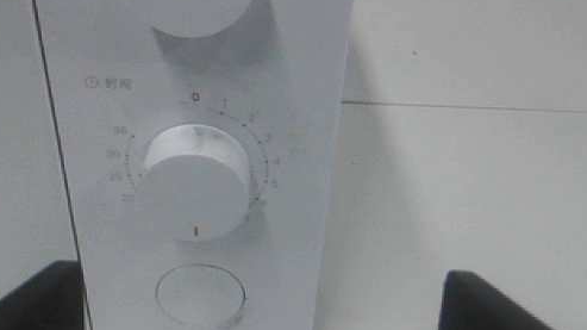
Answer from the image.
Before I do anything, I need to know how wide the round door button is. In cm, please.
Probably around 3.5 cm.
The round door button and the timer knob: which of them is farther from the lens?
The round door button, it's more distant.
